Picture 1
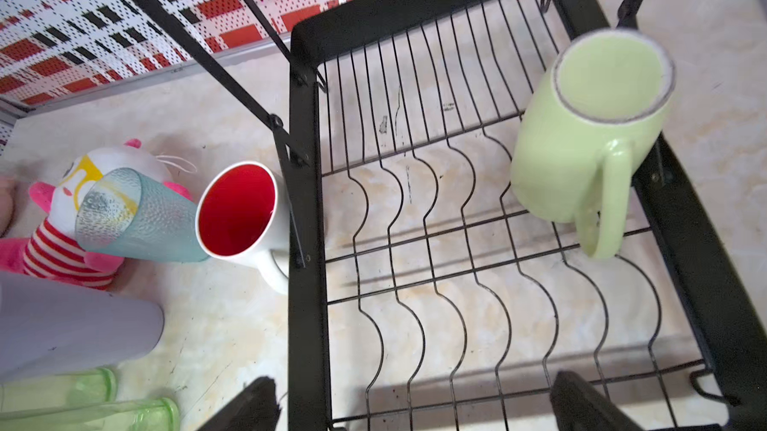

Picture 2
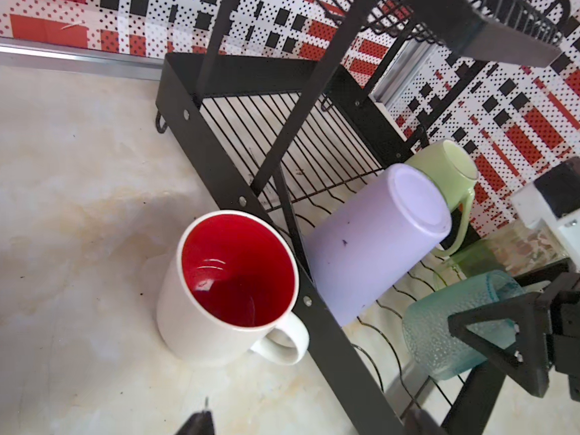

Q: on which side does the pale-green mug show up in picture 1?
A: right
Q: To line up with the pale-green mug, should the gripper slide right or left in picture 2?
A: right
